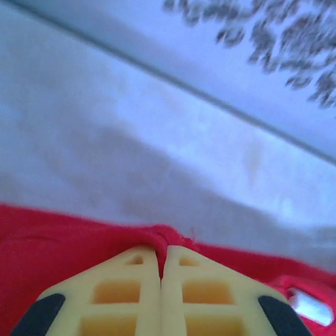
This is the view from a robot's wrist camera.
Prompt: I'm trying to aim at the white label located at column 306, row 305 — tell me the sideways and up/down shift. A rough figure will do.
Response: Right: 7cm and down: 6cm

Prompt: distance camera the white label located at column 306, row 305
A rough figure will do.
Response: About 14cm

